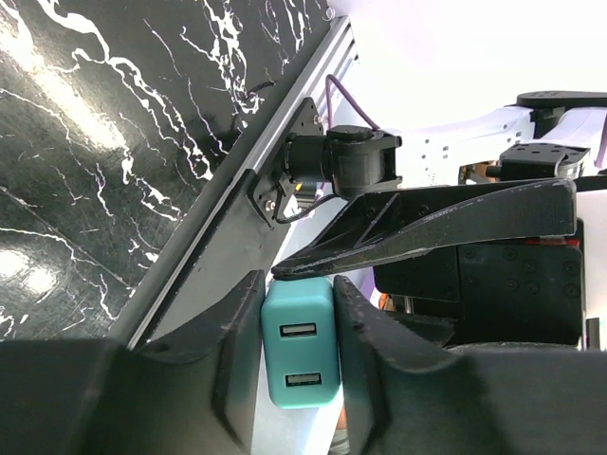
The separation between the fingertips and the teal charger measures 3.2 centimeters.
